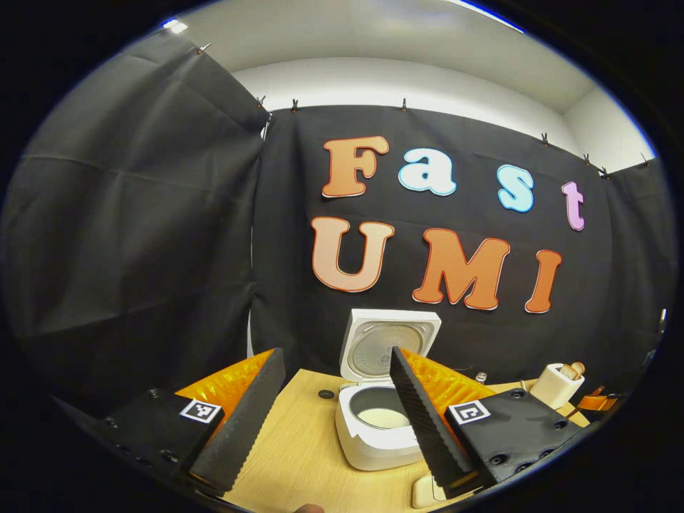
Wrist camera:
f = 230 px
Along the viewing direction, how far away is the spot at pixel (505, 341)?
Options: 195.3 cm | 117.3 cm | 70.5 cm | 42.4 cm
70.5 cm
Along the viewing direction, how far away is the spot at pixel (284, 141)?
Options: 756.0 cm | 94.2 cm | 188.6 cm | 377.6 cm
94.2 cm
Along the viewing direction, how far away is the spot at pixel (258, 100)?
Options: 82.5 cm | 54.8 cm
82.5 cm
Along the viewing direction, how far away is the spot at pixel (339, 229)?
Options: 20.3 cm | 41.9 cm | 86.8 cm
86.8 cm
